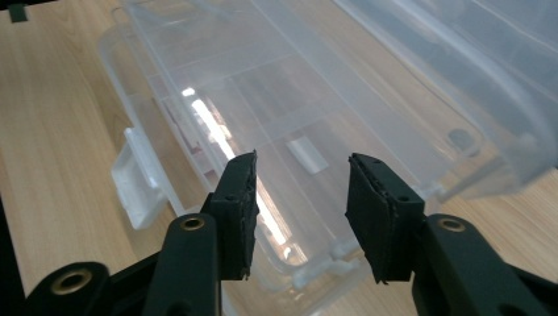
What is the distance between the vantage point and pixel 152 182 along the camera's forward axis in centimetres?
21.0

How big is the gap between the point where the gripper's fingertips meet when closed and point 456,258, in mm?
62

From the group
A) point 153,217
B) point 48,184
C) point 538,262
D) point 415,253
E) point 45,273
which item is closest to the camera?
point 415,253

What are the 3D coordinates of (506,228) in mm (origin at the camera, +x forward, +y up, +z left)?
(337, -84, -271)

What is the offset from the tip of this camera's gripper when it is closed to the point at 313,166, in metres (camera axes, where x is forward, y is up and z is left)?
(0.196, -0.003, -0.029)

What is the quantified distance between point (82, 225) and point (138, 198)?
0.095 m

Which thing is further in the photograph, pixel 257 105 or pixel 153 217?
pixel 257 105

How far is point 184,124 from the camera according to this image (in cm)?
29.5

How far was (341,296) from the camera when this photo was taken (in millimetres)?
276

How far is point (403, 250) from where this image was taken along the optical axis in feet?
0.245

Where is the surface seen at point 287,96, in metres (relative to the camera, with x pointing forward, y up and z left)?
(0.330, 0.070, -0.010)

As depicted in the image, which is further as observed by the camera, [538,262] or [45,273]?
[538,262]

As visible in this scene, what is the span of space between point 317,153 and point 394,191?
236 millimetres

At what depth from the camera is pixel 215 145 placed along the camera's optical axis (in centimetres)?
29.0

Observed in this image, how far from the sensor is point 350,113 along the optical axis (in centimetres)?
33.8

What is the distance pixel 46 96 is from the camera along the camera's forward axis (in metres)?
0.357

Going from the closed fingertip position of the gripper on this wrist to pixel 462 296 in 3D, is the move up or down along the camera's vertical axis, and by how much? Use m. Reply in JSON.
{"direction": "down", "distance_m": 0.019}

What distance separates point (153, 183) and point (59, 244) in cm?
14.5

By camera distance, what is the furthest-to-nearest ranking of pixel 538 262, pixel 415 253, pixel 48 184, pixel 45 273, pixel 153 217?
pixel 538 262, pixel 48 184, pixel 45 273, pixel 153 217, pixel 415 253

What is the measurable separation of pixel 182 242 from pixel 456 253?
60mm

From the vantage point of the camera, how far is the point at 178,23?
13.52 inches

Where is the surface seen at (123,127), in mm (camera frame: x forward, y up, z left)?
(348, 37, 190)

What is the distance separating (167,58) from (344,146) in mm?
222

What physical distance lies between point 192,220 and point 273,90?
27.4 cm

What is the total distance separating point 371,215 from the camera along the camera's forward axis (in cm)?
8.4

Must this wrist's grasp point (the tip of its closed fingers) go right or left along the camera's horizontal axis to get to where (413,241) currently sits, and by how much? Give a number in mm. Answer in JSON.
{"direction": "right", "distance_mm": 27}

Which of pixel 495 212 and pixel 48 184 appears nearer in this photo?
pixel 48 184
